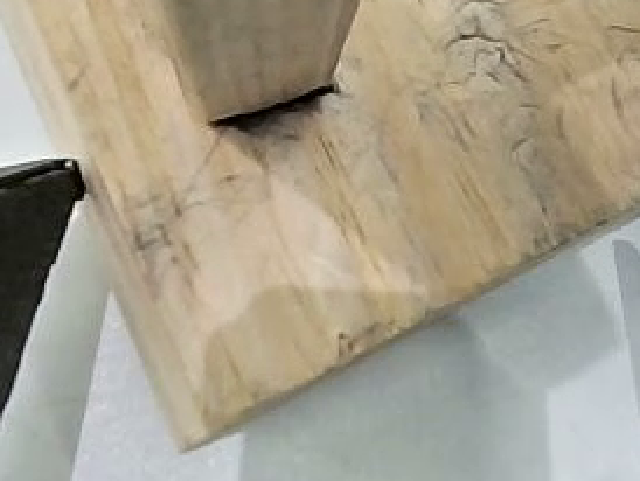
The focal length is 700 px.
How far is pixel (496, 323) from where the picture was taken?
A. 22.3 centimetres B. 12.3 centimetres
Answer: B
In this picture, how far from the camera is pixel (279, 3)?
A. 6.8 centimetres B. 4.5 centimetres
Answer: A
how far away is pixel (496, 323) from pixel (372, 113)
A. 2.6 centimetres B. 4.9 centimetres C. 9.2 centimetres
Answer: B
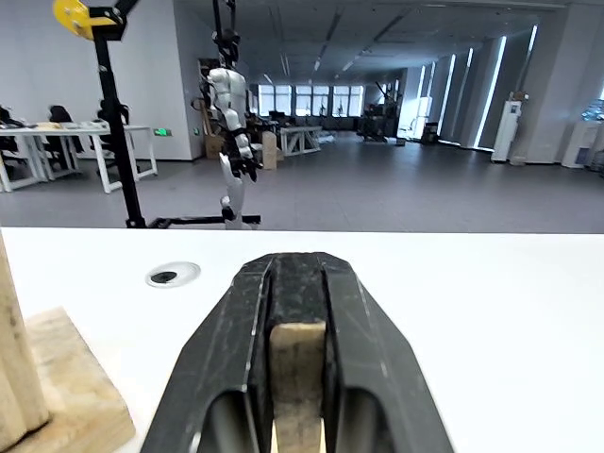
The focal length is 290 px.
How far is pixel (153, 323) from where the picture was taken?
A. 23.8 centimetres B. 49.9 centimetres
Answer: A
In this picture, how far from the camera is pixel (194, 236)?
A. 23.0 centimetres B. 39.0 centimetres
Answer: B
how far away is pixel (310, 435) from pixel (127, 239)
A. 21.0 centimetres B. 38.5 centimetres
Answer: B
